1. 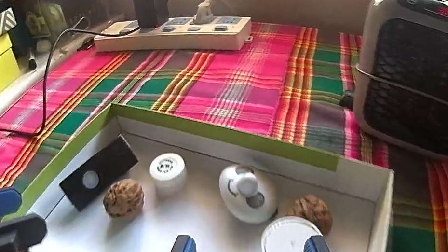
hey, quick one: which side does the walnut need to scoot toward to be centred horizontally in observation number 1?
right
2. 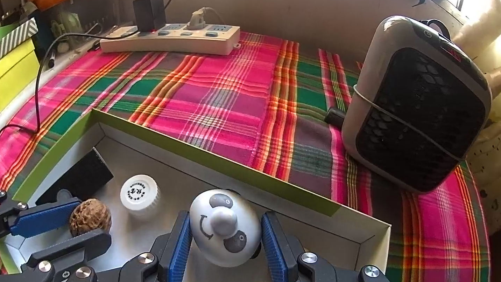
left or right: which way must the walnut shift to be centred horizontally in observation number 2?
right
